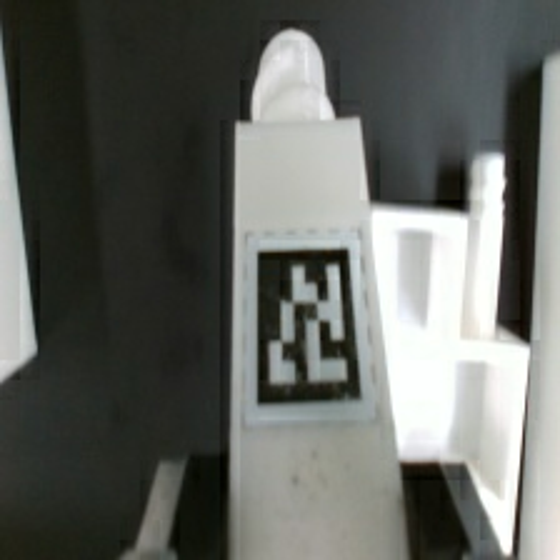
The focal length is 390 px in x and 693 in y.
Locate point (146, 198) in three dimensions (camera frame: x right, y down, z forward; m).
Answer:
(-0.064, -0.020, 0.184)

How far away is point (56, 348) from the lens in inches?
7.41

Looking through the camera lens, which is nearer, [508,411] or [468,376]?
[508,411]

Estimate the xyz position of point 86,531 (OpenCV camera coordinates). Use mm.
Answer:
(-99, 72, 198)

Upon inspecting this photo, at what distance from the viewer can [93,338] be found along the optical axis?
189 mm

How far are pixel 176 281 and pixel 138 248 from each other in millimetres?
19

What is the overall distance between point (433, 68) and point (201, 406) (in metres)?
0.144

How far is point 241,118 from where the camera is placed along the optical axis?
0.184 m

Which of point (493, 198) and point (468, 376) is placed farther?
point (468, 376)

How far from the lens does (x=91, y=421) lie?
0.631ft

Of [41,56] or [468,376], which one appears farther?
[468,376]

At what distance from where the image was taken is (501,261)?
0.196m

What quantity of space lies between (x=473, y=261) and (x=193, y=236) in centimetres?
12.9

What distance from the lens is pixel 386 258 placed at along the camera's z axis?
0.191 m

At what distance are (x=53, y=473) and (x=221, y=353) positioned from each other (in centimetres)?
8.9

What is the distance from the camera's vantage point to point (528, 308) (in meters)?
0.198

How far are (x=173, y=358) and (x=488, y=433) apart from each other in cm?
15.3

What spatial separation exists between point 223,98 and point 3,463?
14.7 centimetres

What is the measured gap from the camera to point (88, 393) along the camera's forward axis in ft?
0.627

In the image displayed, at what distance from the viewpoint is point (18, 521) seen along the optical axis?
0.196 metres

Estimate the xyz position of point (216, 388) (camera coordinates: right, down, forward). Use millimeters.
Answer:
(-33, 31, 194)
